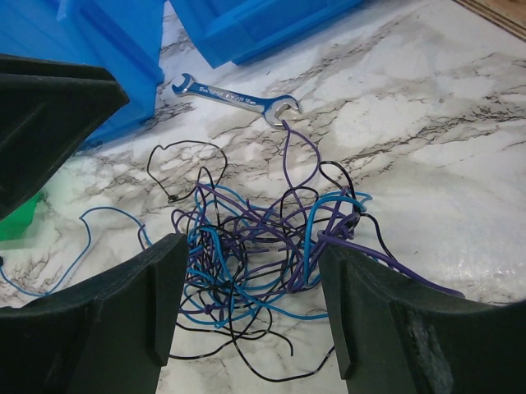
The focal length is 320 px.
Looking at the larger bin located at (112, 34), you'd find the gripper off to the right in this shot.
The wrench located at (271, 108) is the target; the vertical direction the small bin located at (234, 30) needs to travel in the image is down.
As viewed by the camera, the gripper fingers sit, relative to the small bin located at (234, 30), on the right.
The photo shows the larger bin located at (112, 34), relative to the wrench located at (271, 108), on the left.
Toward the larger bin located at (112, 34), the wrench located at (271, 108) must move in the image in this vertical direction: up.
